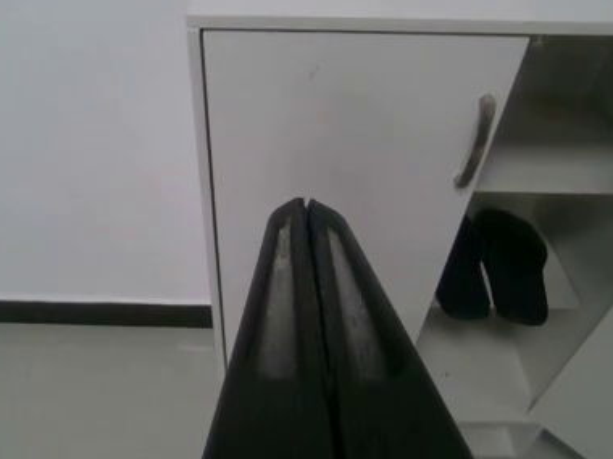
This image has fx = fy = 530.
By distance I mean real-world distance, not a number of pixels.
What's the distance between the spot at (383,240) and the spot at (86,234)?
approx. 0.633 m
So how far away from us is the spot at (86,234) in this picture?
approx. 0.981 m
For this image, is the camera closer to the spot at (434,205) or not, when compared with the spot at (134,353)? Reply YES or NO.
YES
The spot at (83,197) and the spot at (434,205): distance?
approx. 0.638 m
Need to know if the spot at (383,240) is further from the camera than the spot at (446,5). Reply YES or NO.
YES
